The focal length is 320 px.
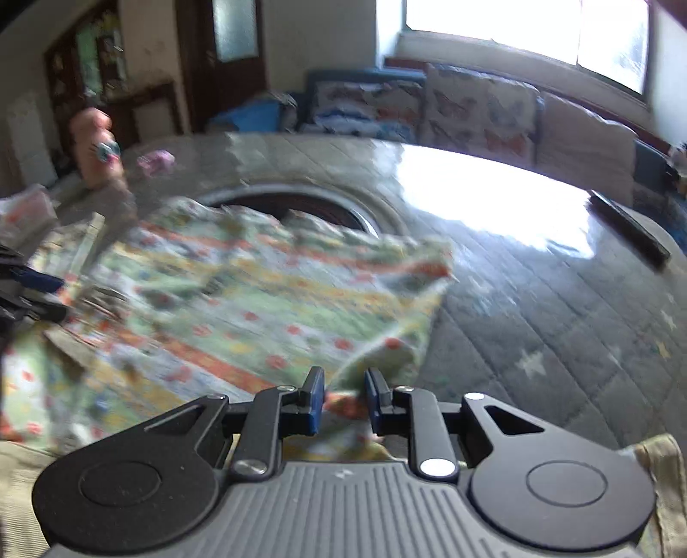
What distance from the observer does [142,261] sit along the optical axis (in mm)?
267

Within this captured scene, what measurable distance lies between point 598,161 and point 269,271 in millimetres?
1765

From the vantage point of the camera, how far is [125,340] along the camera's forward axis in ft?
0.631

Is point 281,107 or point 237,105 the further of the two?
point 237,105

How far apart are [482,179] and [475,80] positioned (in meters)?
1.340

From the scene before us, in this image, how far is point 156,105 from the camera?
214.3 centimetres

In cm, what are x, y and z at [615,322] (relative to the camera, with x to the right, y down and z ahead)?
(24.1, 2.2, 20.4)

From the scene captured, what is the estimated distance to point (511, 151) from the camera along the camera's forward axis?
1.324m

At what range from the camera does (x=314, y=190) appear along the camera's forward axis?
36.3 cm

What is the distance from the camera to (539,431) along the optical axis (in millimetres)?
61

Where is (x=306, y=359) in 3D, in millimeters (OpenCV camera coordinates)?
(-22, 37, 186)

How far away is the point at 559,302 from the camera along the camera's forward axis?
22.3cm

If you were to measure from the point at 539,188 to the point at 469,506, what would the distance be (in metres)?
0.482

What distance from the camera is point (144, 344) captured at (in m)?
0.191

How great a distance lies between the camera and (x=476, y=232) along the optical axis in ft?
0.962

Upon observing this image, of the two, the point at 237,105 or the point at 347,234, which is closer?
the point at 347,234

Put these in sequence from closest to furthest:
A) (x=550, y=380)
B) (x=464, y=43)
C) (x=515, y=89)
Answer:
(x=550, y=380) → (x=515, y=89) → (x=464, y=43)

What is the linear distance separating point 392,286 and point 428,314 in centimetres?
3.6

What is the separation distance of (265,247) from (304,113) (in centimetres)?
171.2

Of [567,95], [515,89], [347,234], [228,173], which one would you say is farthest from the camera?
[567,95]

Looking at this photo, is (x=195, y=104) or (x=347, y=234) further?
(x=195, y=104)

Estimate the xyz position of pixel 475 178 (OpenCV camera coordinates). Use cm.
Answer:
(18.4, -16.5, 39.4)

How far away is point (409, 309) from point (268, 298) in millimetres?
102
